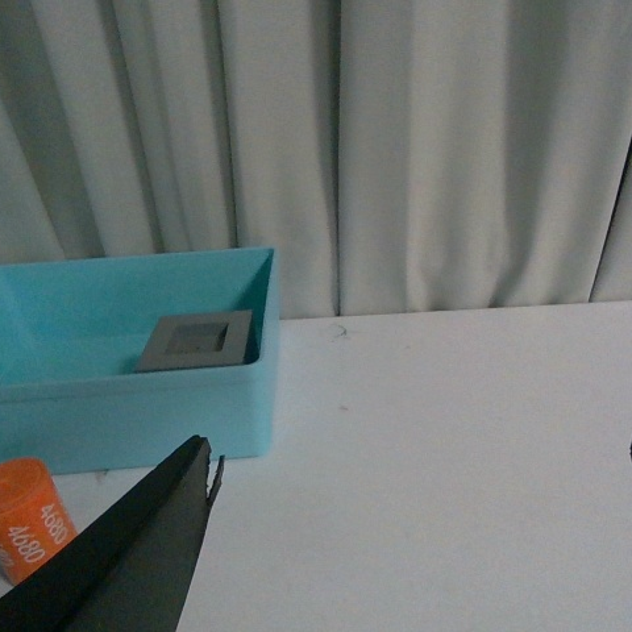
How far must I push the gripper forward so the fingertips line up with the cylinder located at <20, 518> (cm)? Just the number. Answer: 14.5
What's the planar correction from the current tool axis to the cylinder located at <20, 518> (cm)? Just the number. Count left and up as positive. Answer: (22.2, -20.1)
